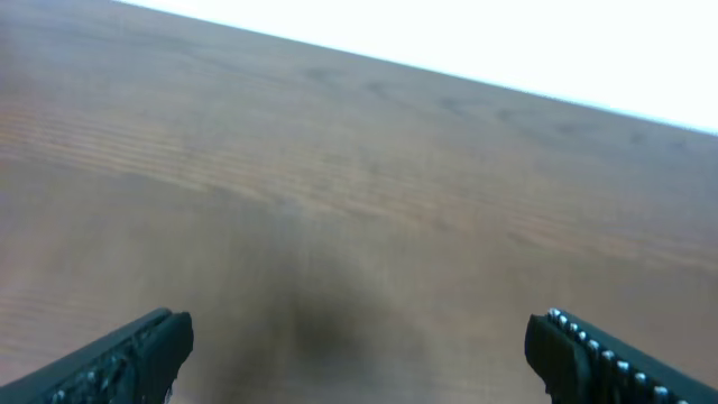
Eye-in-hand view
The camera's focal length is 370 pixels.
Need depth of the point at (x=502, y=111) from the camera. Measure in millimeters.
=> 560 millimeters
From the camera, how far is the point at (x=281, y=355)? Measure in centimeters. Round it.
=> 25 centimeters
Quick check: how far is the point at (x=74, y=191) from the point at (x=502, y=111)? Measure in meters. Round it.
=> 0.54 meters
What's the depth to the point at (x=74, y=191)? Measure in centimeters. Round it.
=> 31 centimeters
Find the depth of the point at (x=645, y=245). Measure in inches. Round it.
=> 16 inches
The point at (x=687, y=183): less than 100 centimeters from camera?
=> yes
